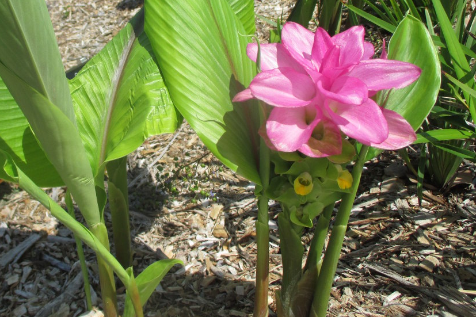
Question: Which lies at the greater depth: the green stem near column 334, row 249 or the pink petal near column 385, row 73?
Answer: The green stem.

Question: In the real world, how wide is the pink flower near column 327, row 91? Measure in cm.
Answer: Around 12.1 centimeters.

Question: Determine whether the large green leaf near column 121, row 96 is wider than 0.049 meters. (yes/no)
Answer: Yes.

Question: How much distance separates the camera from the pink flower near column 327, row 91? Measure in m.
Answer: Around 0.433 meters.

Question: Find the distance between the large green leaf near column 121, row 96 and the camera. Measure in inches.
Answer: Around 23.1 inches.

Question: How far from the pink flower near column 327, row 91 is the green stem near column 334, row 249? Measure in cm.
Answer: Around 16.7 centimeters.

